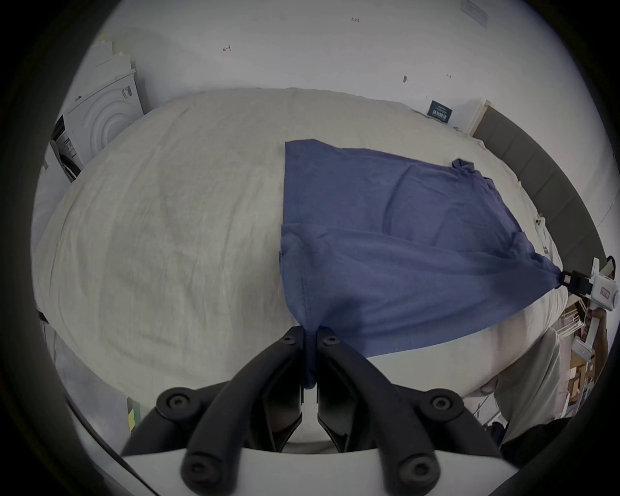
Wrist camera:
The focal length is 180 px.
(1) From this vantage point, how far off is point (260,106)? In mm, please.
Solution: 444 mm
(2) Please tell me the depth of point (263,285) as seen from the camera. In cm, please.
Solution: 18.0 cm
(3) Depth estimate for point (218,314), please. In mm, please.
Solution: 160 mm
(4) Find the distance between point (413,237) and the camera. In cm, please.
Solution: 22.9 cm
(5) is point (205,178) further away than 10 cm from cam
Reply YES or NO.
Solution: YES
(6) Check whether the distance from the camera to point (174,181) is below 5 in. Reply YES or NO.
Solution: NO
